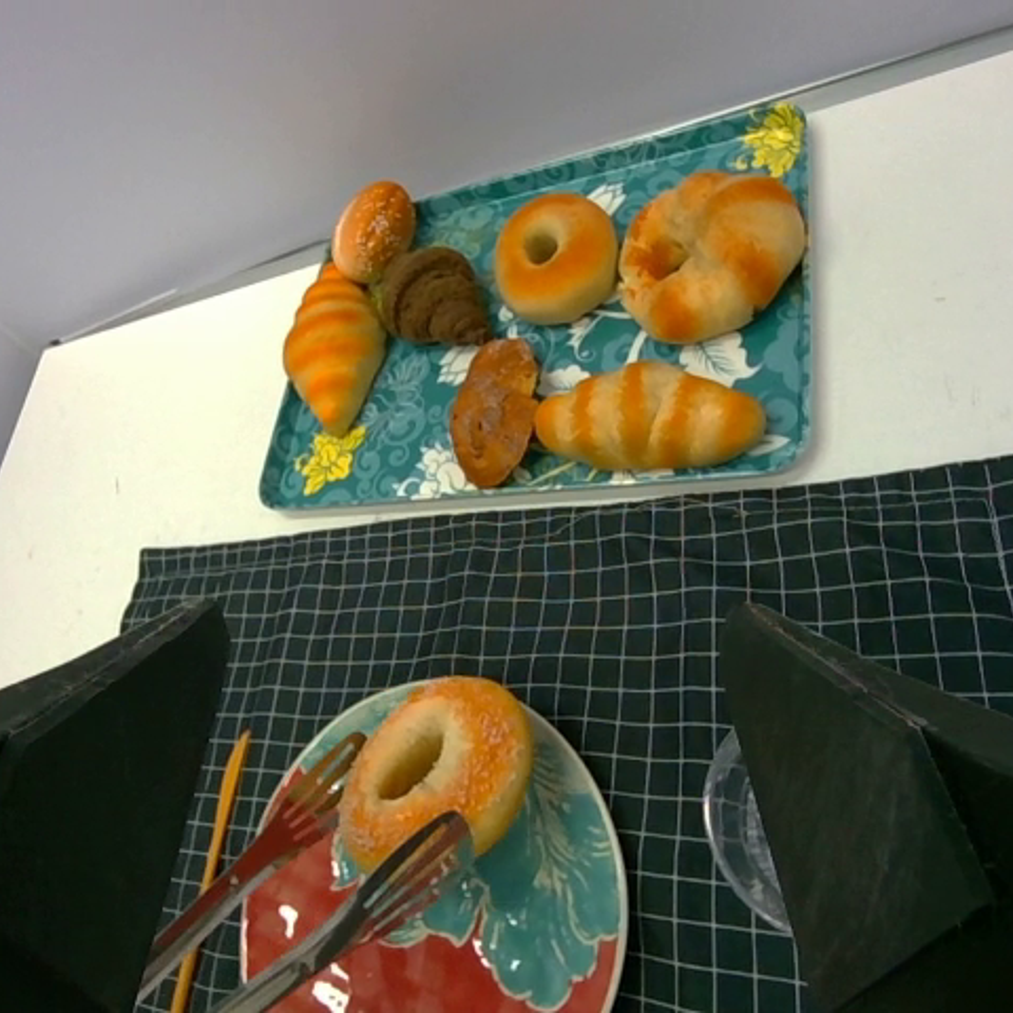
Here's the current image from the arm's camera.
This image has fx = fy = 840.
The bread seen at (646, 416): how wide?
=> 5.9 cm
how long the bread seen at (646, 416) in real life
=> 12.6 cm
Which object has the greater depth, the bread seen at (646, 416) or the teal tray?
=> the teal tray
